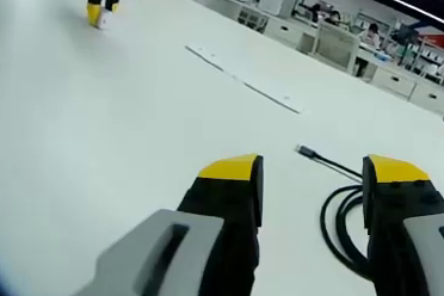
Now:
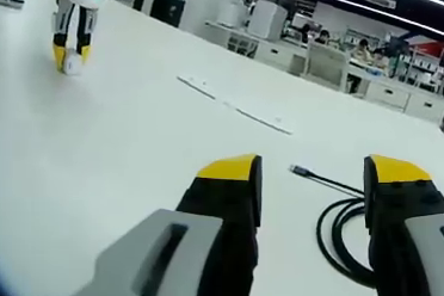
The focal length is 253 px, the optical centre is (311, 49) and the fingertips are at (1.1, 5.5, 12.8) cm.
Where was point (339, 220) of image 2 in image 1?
[344, 208]
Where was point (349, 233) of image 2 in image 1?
[352, 221]
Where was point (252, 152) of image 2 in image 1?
[254, 148]
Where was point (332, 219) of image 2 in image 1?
[336, 206]
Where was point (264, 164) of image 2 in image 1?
[266, 159]
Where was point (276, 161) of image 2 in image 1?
[282, 141]
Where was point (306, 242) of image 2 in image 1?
[309, 230]
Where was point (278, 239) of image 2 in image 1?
[283, 226]
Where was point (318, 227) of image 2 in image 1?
[322, 214]
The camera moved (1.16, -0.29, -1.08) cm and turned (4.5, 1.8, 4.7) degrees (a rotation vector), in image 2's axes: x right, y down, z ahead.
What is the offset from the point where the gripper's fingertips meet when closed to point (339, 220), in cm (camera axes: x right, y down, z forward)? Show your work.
Match in image 1: (344, 208)
Lens distortion: too large to triangulate
Estimated depth ≈ 23.5 cm
Right of the camera ≈ 3.1 cm
Down from the camera ≈ 19.3 cm
From the fingertips = (right, down, depth) - fingertips = (3.1, 19.3, 23.5) - (1.1, 5.5, 12.8) = (2.0, 13.8, 10.7) cm
Between the fingers? no
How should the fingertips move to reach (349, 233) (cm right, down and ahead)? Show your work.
Match in image 1: (352, 221)
Lens distortion: too large to triangulate
Estimated depth ≈ 21.5 cm
Right of the camera ≈ 4.0 cm
Down from the camera ≈ 19.7 cm
From the fingertips = (right, down, depth) - fingertips = (4.0, 19.7, 21.5) - (1.1, 5.5, 12.8) = (2.9, 14.2, 8.7) cm
Between the fingers? no
